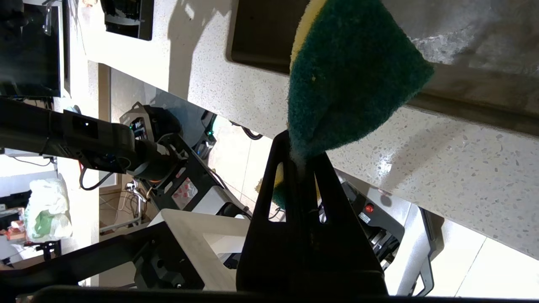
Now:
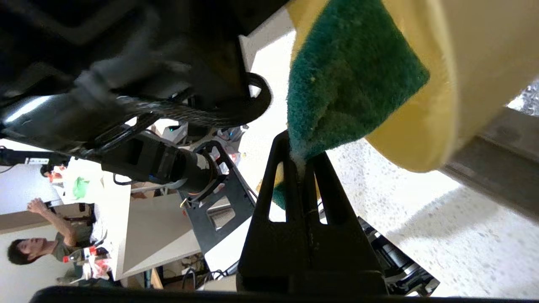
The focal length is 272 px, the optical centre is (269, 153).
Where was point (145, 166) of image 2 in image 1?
[107, 147]
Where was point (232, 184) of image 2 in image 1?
[192, 166]
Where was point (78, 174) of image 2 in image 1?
[41, 209]
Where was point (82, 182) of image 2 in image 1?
[46, 217]
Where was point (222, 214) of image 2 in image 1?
[185, 195]
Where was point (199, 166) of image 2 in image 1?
[159, 152]
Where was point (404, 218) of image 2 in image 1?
hidden
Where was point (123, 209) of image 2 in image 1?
[93, 236]
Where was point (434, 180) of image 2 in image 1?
hidden
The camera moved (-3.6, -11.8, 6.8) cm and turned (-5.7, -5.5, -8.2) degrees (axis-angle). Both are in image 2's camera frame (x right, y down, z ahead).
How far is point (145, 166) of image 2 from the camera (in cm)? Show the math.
Same point in image 1: (107, 147)
Lens distortion: small
With the camera's turn undone = (107, 147) rotated by (5.7, 5.5, 8.2) degrees = (143, 100)
Disparity in y = 100 - 166 = -66 px
Pixels from centre = 100 - 153 = -53 px
Depth = (focal length · move down - pixels from centre · move ahead) / disparity = (272 · (-11.8) - (-53) · 6.8) / (-66) = (-3209.6 - (-360.4)) / (-66) = -2849.2 / (-66) = 43.2 cm
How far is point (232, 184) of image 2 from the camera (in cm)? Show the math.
Same point in image 1: (192, 166)
Lens distortion: small
With the camera's turn undone = (192, 166) rotated by (5.7, 5.5, 8.2) degrees = (220, 130)
Disparity in y = 130 - 184 = -54 px
Pixels from centre = 130 - 153 = -23 px
Depth = (focal length · move down - pixels from centre · move ahead) / disparity = (272 · (-11.8) - (-23) · 6.8) / (-54) = (-3209.6 - (-156.4)) / (-54) = -3053.2 / (-54) = 56.5 cm
